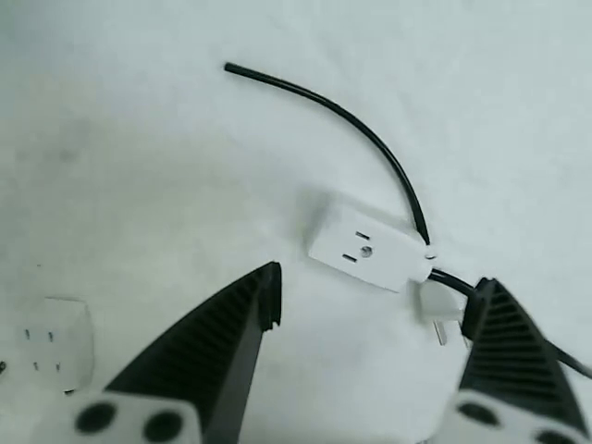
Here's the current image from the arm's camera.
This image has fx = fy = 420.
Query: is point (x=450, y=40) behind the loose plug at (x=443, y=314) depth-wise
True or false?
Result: False.
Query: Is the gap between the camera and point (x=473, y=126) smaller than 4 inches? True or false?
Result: False.
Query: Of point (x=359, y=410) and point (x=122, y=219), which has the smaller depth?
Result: Point (x=122, y=219).
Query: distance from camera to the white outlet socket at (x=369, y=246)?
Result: 7.4 inches.
